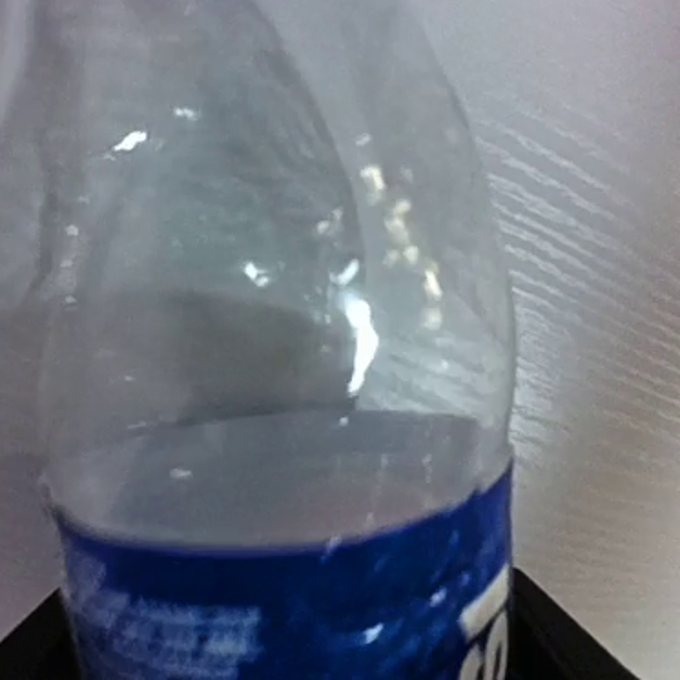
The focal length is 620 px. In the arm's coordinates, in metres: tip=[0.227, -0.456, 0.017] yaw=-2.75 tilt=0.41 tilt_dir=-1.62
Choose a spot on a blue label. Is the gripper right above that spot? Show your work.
Blue label: pixel (376, 631)
Where the gripper would land: (283, 562)
Gap right in the picture ≈ 0.002 m
Gap up in the picture ≈ 0.020 m (measured in the arm's xy plane; from this camera angle, the point appears below the landing spot)
Picture right, in the arm's axes = (cos(yaw), sin(yaw)) = (cos(-2.75), sin(-2.75)) = (-0.924, -0.382)
Picture up, in the arm's axes = (-sin(yaw), cos(yaw)) = (0.382, -0.924)
Move = gap right × picture right + gap up × picture up = 0.002 × (-0.924, -0.382) + 0.020 × (0.382, -0.924) = (0.006, -0.019) m
New position = tip + move = (0.227, -0.456) + (0.006, -0.019) = (0.233, -0.475) m
Distance to move = √(0.006² + (-0.019)²) = 0.01992 m
Lined up (within 0.02 m)? 0.01992 < 0.02, so yes
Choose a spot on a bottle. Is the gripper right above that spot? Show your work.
Bottle: pixel (254, 221)
Where the gripper would land: (283, 562)
Gap right in the picture ≈ -0.005 m
Gap up in the picture ≈ 0.062 m
Picture right, in the arm's axes = (cos(yaw), sin(yaw)) = (cos(-2.75), sin(-2.75)) = (-0.924, -0.382)
Picture up, in the arm's axes = (-sin(yaw), cos(yaw)) = (0.382, -0.924)
Move = gap right × picture right + gap up × picture up = -0.005 × (-0.924, -0.382) + 0.062 × (0.382, -0.924) = (0.028, -0.055) m
New position = tip + move = (0.227, -0.456) + (0.028, -0.055) = (0.255, -0.511) m
Distance to move = √(0.028² + (-0.055)²) = 0.062 m
Lined up (within 0.02 m)? 0.062 ≥ 0.02, so no
